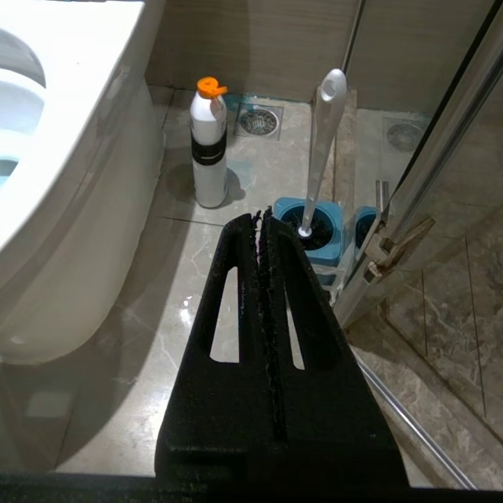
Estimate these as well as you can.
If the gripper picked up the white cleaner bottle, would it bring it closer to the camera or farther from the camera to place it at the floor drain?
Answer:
farther
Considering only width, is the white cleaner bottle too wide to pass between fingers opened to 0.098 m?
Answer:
nope
